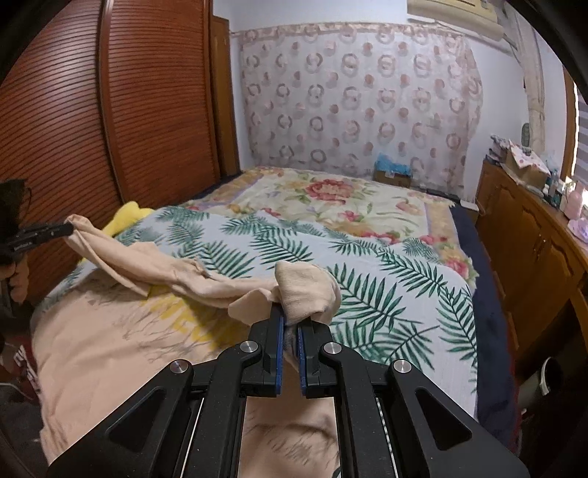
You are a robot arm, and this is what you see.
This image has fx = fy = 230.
**The spot at x=456, y=361 — depth? Use centimetres.**
About 17 cm.

**Range to the spot at x=440, y=374? Use centimetres.**
It's roughly 16 cm from the lens.

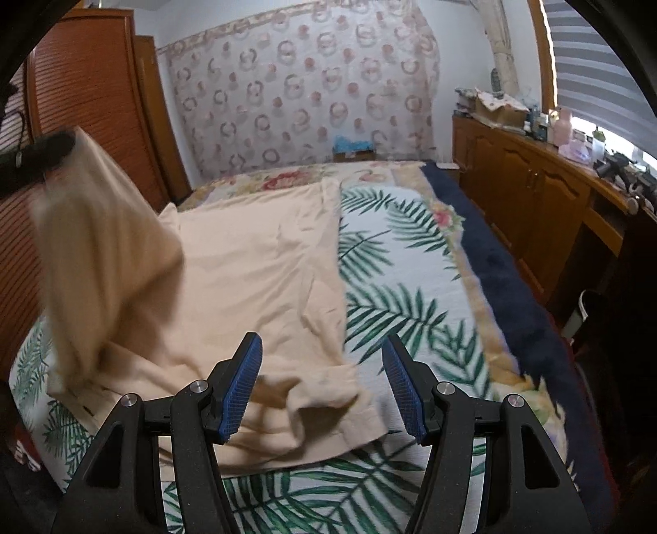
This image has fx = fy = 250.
**The spot at x=205, y=241 — depth? Use centimetres.**
About 30 cm.

**Range to the spot at x=347, y=423? Use centimetres.**
It's roughly 12 cm from the lens.

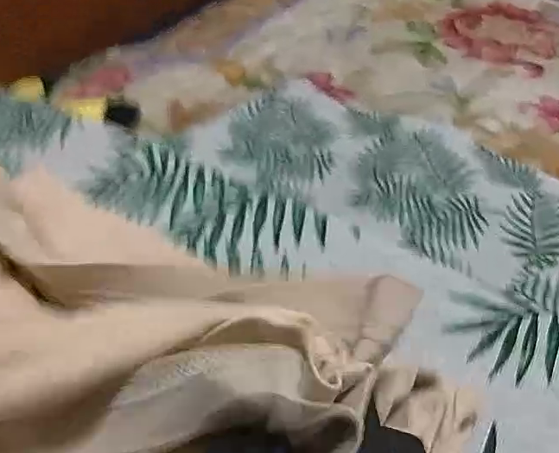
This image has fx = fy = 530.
**The spot at x=536, y=265 — depth? Use centimetres.**
About 49 cm.

**Range to the spot at x=437, y=6? Use centimetres.**
It's roughly 106 cm from the lens.

